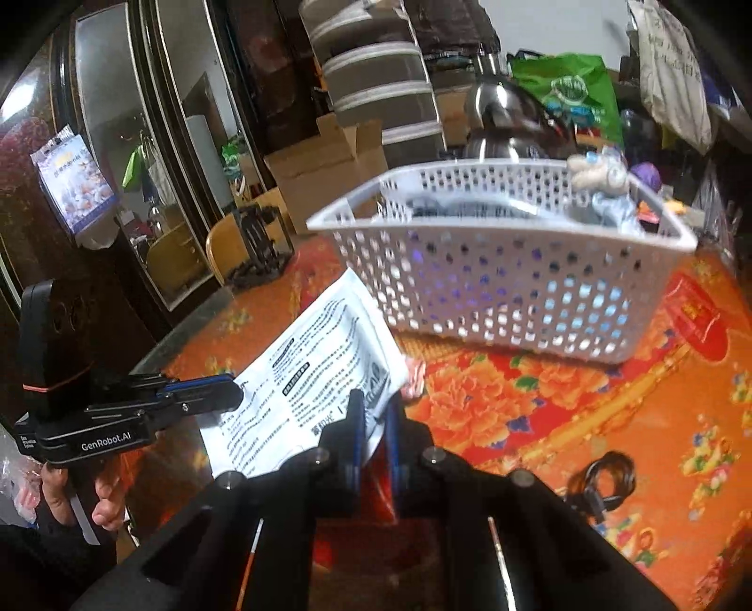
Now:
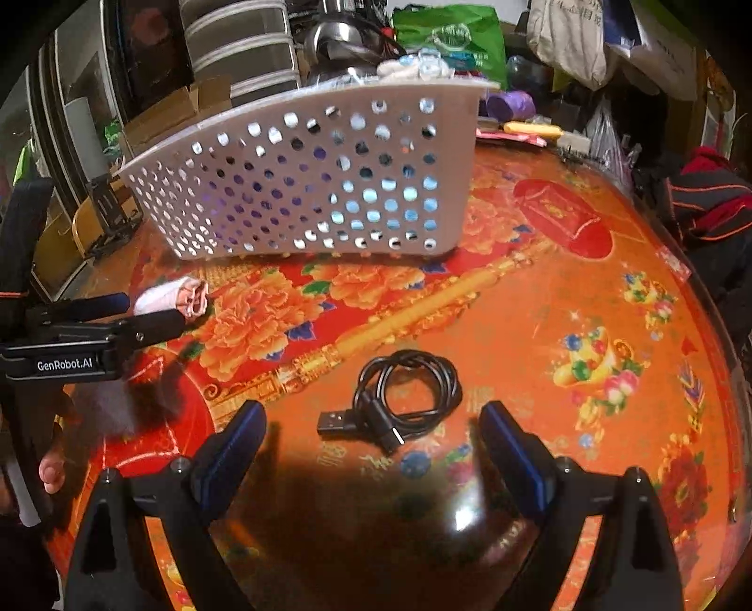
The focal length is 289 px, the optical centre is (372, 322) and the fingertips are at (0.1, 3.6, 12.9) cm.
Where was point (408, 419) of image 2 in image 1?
[604, 500]
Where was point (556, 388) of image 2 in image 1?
[683, 477]
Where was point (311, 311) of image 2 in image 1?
[526, 406]
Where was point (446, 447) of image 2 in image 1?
[617, 519]
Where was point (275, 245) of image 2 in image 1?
[488, 336]
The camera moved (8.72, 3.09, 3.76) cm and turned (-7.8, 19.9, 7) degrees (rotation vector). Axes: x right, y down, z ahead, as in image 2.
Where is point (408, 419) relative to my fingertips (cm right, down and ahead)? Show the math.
Same point in image 1: (604, 500)
Lens distortion: too large to triangulate
Depth by eye ≈ 12.0 cm
Right of the camera ≈ 1.5 cm
Down from the camera ≈ 4.2 cm
From the fingertips = (right, down, depth) − fingertips = (1.5, 4.2, 12.0) − (0.1, 3.6, 12.9) = (1.4, 0.6, -0.9) cm
Between the fingers? yes
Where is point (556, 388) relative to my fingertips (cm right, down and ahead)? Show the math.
Same point in image 1: (683, 477)
Lens distortion: too large to triangulate
Depth by eye ≈ 12.8 cm
Right of the camera ≈ 9.8 cm
Down from the camera ≈ 3.5 cm
From the fingertips = (right, down, depth) − fingertips = (9.8, 3.5, 12.8) − (0.1, 3.6, 12.9) = (9.7, -0.1, -0.1) cm
Between the fingers? no
